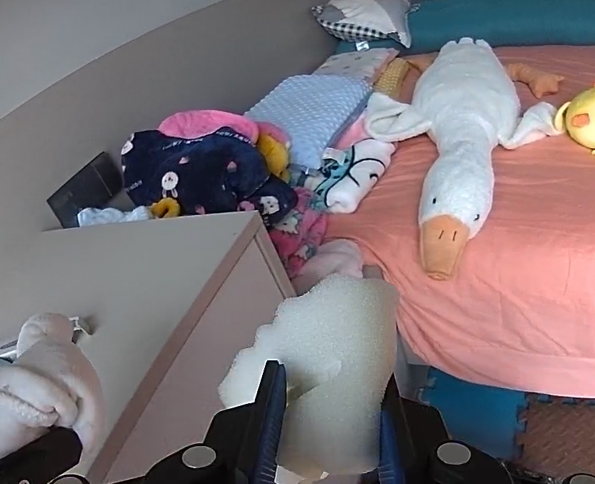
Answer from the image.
[request] How far back from the lens is point (248, 51)?
A: 1299 mm
B: 644 mm
C: 158 mm
D: 319 mm
[reply] A: 1299 mm
[request] How far away does point (243, 409) sit from the point where this was shot?
A: 159 mm
B: 97 mm
[reply] B: 97 mm
[request] How far off is point (253, 176) from whoever took this picture?
A: 718 mm
B: 1229 mm
[reply] A: 718 mm
[request] I want to know how far point (412, 458) is from the camera.
A: 78 mm
B: 141 mm
C: 253 mm
[reply] A: 78 mm
[request] How far is point (208, 236) to point (248, 51)?
A: 1028 mm
B: 2000 mm
C: 528 mm
[reply] A: 1028 mm
[request] Hey, which is nearer the camera, point (205, 323) or point (208, 236)?
A: point (208, 236)
B: point (205, 323)
[reply] B: point (205, 323)
[request] What depth does the camera see point (367, 372) at?
A: 193 mm
B: 342 mm
C: 109 mm
D: 604 mm
[reply] C: 109 mm
